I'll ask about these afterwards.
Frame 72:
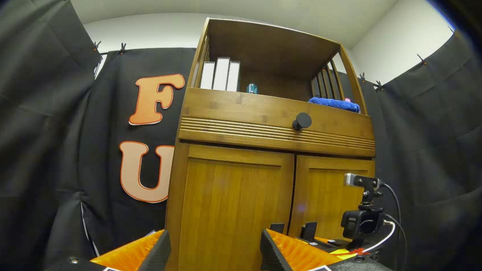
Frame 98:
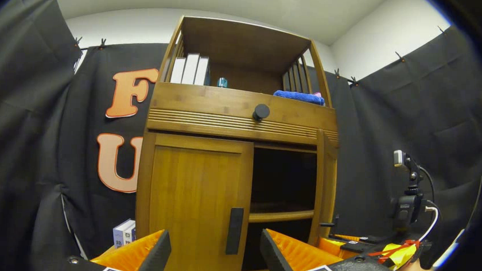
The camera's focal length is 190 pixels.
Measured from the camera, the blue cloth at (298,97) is fifty-six centimetres away.
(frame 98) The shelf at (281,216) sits forty-six centimetres from the camera.
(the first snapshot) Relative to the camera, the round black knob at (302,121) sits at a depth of forty centimetres.
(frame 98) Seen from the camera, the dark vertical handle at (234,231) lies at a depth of thirty-seven centimetres.
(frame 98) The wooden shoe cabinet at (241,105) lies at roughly forty-eight centimetres from the camera.
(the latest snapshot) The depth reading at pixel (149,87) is seventy-nine centimetres.
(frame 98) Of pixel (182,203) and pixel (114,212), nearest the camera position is pixel (182,203).
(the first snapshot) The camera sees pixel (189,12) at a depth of one hundred fifty-eight centimetres.
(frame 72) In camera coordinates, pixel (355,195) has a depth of forty centimetres.
